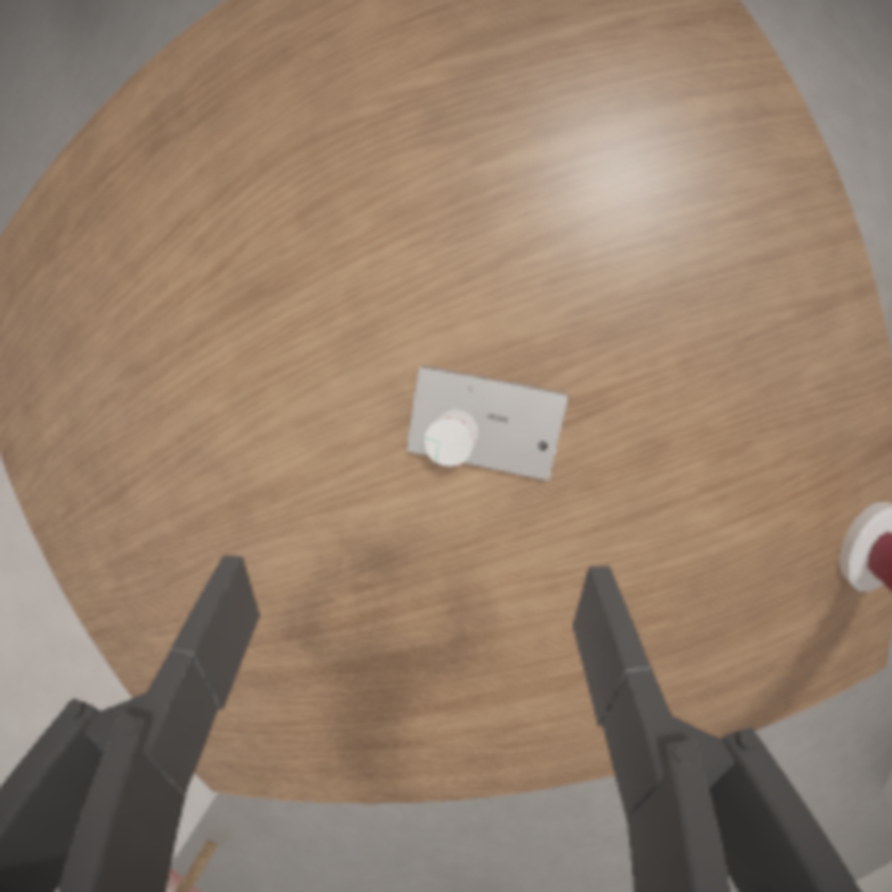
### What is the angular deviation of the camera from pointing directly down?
18 deg.

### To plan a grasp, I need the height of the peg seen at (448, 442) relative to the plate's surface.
33 mm.

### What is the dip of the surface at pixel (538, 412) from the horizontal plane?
0 deg.

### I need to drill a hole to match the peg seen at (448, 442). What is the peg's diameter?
33 mm.

